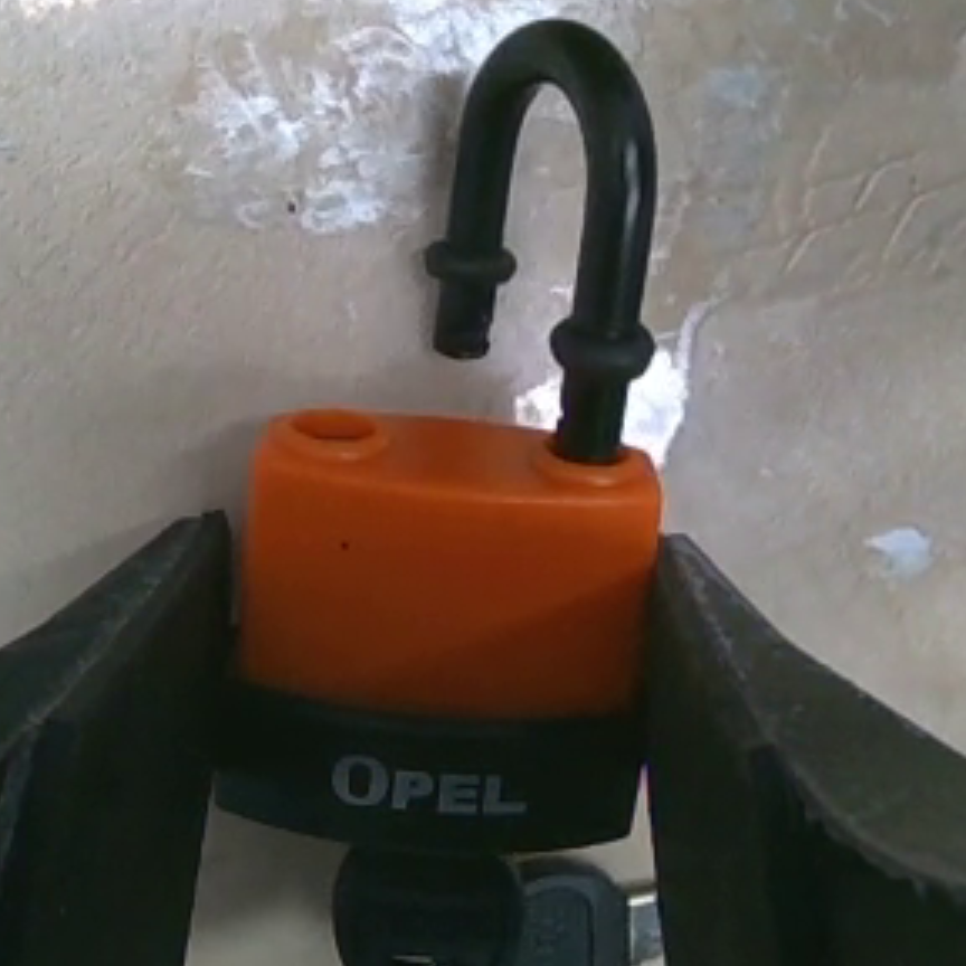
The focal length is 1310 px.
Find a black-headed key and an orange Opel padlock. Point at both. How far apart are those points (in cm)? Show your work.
Black-headed key: pixel (592, 930), depth ≈ 16.4 cm
Orange Opel padlock: pixel (434, 695), depth ≈ 13.1 cm
Offset across the image ≈ 4.3 cm
Depth offset = 16.4 - 13.1 = 3.3 cm
Total distance = √(offset across the image² + depth offset²) = √(4.3² + 3.3²) = 5.4 cm
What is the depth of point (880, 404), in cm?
17.6
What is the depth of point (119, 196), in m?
0.144
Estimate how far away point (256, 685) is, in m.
0.133
